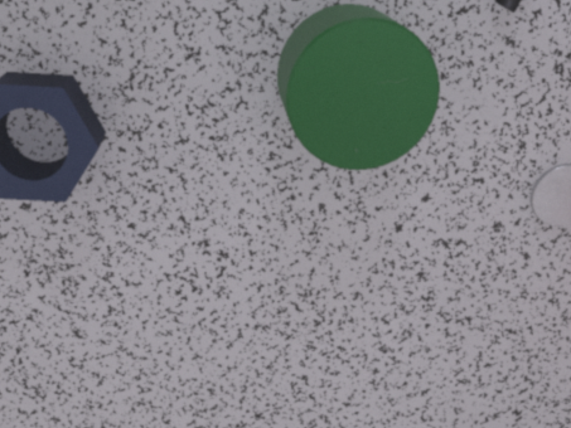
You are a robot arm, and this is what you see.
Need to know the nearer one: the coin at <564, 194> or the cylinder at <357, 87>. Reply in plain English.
Closer: the cylinder

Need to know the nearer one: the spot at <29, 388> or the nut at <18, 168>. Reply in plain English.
Closer: the nut at <18, 168>

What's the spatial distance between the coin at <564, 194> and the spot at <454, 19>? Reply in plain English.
They're about 64 mm apart.

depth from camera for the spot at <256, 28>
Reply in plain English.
The depth is 218 mm.

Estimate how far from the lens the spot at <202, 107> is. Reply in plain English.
Depth: 225 mm.

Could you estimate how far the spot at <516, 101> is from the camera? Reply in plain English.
It's roughly 233 mm from the lens.

